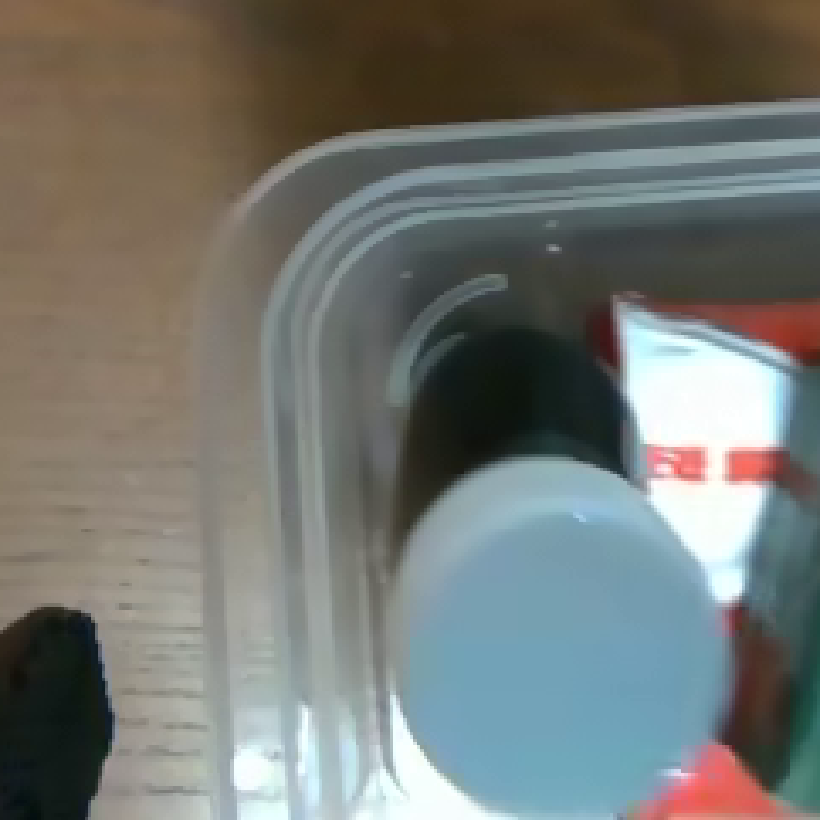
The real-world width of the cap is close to three centimetres.
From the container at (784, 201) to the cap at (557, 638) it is fourteen centimetres.
